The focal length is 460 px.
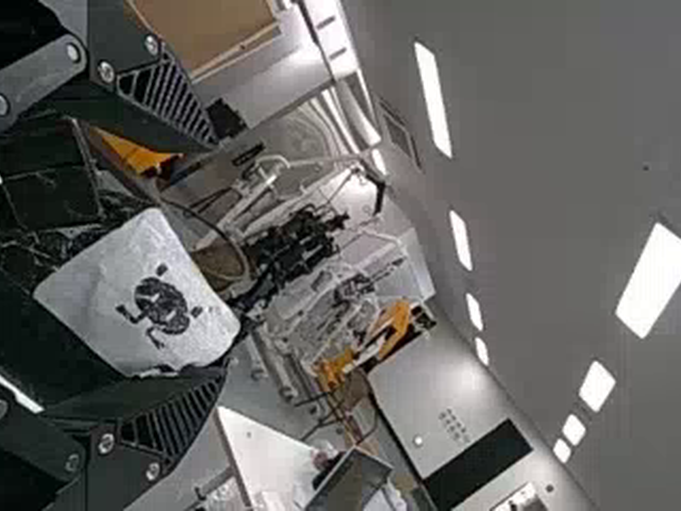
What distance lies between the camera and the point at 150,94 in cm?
14.8

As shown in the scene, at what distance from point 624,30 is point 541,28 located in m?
0.575

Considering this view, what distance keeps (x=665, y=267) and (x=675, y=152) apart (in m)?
0.755

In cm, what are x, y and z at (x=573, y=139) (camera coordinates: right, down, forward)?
(145.3, -72.4, 276.1)

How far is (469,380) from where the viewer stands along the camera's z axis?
25.479 ft

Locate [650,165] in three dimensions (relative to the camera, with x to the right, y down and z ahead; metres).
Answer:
(1.615, -0.473, 2.273)

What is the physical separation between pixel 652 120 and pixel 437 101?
2.349 metres

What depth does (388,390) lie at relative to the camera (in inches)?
303.78

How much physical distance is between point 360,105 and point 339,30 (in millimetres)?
1060

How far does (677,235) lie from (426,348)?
19.245 ft

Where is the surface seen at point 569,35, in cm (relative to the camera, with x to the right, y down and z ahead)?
(120.4, -116.3, 232.4)

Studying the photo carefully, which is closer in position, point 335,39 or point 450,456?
point 335,39

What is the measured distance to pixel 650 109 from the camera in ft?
6.846

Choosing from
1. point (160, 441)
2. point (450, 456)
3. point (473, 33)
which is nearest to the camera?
point (160, 441)

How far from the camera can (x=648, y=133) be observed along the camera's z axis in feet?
7.166

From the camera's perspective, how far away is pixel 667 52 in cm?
186.3

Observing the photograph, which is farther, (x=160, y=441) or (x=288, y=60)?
(x=288, y=60)

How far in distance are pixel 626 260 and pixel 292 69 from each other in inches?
168.30

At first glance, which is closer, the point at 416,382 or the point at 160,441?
the point at 160,441

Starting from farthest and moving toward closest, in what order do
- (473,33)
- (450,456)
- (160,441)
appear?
(450,456) → (473,33) → (160,441)

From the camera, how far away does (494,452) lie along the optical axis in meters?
7.412

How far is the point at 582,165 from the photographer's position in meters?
2.819

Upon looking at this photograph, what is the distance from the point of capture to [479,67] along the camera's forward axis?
3.298 metres
